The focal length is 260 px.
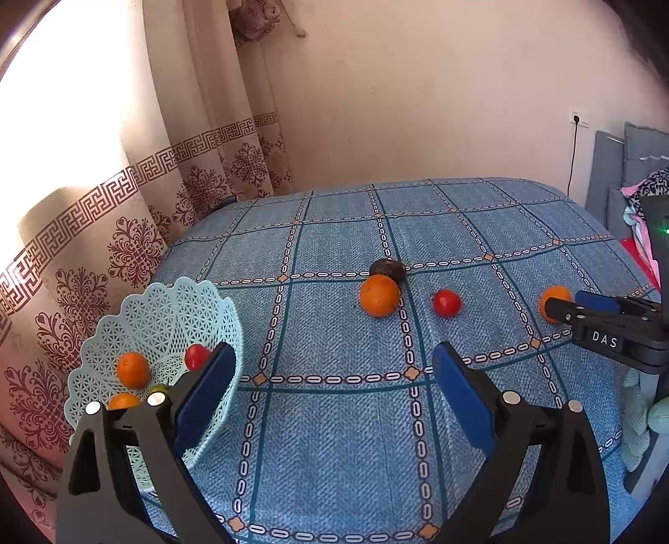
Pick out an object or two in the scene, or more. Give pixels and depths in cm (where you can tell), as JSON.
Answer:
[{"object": "patterned beige curtain", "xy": [138, 234], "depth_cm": 33.9}, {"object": "small green fruit", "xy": [160, 388]}, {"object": "red tomato", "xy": [197, 356], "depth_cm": 19.4}]

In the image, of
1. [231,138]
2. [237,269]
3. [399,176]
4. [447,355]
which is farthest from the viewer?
[399,176]

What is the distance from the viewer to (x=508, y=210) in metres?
0.340

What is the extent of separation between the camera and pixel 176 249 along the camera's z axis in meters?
0.395

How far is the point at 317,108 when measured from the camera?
888mm

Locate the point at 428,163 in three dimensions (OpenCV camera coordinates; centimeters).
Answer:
(42.2, -48.2, 98.7)

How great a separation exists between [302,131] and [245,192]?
43.5cm

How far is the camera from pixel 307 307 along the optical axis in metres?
0.256

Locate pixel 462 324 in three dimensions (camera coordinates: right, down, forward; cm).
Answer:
(12.0, 4.6, 21.1)

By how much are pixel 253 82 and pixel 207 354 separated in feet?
3.384

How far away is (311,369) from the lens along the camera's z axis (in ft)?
0.660

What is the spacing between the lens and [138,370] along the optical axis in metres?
0.184

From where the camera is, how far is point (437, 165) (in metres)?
0.986

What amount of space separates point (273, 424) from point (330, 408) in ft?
0.148

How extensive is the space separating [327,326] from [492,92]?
1.191 meters

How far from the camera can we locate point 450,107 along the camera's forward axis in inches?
32.19

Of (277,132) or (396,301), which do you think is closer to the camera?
(396,301)

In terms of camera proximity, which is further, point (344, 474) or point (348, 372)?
point (348, 372)
